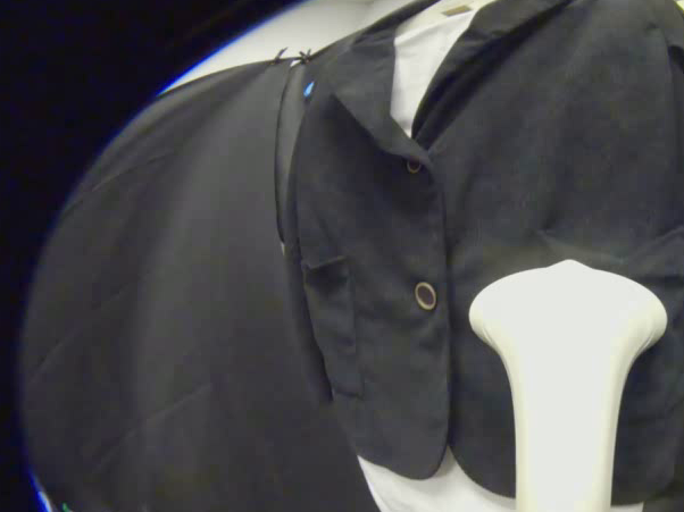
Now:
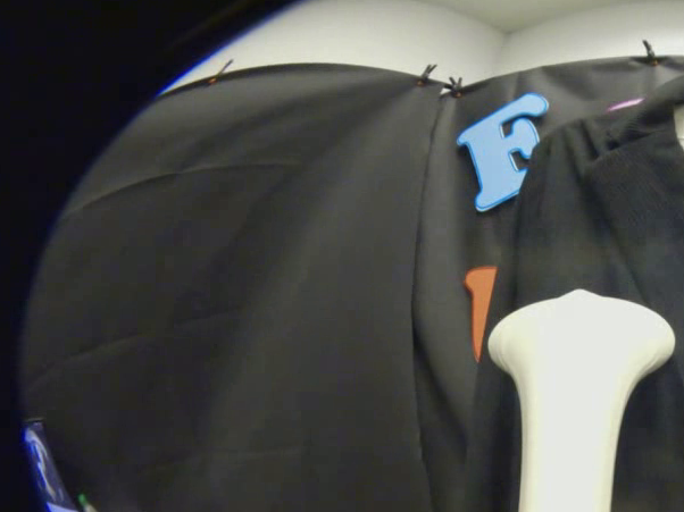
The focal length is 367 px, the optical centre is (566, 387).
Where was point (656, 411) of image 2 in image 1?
[360, 176]
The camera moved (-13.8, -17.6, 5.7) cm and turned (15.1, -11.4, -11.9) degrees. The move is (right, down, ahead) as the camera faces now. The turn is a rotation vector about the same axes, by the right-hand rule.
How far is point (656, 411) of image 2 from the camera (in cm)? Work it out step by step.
Same point in image 1: (360, 176)
Lens distortion: too large to triangulate
Depth ~ 22.9 cm
